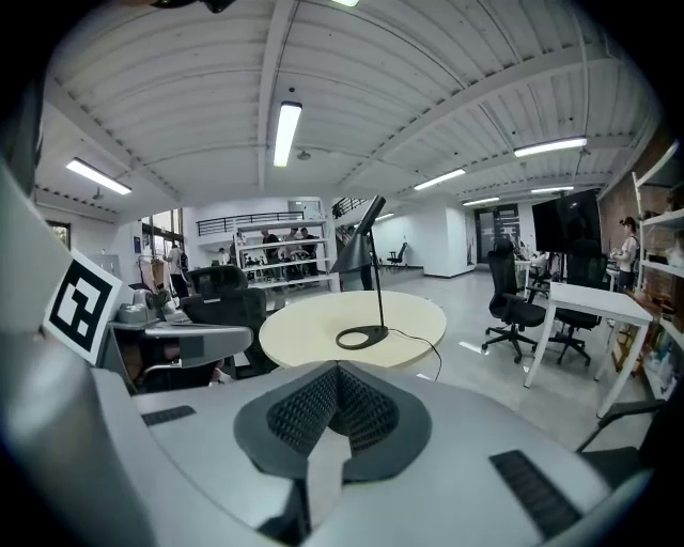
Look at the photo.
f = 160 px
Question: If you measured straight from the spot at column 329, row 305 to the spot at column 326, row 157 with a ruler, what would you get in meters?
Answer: about 2.9 m

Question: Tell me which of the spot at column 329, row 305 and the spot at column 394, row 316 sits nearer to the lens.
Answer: the spot at column 394, row 316

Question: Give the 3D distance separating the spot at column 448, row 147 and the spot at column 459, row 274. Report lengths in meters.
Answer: about 4.2 m

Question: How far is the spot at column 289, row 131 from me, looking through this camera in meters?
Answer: about 1.4 m

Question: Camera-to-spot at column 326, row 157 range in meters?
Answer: about 2.7 m

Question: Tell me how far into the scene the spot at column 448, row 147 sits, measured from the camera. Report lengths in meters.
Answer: about 2.2 m

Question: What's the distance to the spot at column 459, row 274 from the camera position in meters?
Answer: about 4.9 m

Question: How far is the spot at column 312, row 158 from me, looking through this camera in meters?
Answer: about 2.6 m

